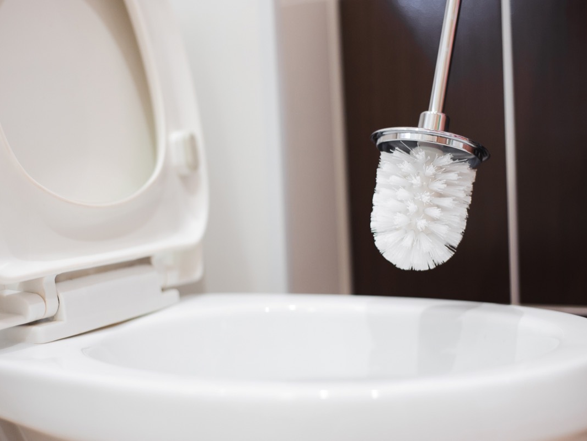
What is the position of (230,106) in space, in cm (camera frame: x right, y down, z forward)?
(-8, -14, 71)

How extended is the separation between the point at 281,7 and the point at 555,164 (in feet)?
1.26

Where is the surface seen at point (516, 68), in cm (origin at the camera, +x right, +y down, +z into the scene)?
(27, -19, 68)

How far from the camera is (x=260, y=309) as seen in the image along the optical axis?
0.52 metres

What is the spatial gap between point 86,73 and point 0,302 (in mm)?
233

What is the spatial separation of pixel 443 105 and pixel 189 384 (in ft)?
0.86

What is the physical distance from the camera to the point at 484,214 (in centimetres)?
71

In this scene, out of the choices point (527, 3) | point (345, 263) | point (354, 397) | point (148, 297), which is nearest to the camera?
point (354, 397)

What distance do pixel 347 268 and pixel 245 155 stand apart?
0.23m

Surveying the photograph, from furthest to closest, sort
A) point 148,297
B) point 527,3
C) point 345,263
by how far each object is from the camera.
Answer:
point 345,263
point 527,3
point 148,297

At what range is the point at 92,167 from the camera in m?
0.53

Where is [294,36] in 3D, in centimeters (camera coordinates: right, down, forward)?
(0, -24, 72)

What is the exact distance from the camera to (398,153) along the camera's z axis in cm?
40

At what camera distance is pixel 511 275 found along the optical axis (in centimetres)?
70

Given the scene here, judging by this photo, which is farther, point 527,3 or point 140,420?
point 527,3

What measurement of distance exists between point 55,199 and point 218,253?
11.4 inches

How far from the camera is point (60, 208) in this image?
467 mm

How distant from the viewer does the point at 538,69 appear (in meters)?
0.67

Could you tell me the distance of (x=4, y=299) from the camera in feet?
1.42

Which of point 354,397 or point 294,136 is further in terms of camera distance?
point 294,136

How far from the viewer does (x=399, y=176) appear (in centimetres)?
40

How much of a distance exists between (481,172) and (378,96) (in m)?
0.17

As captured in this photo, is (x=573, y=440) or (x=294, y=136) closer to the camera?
(x=573, y=440)
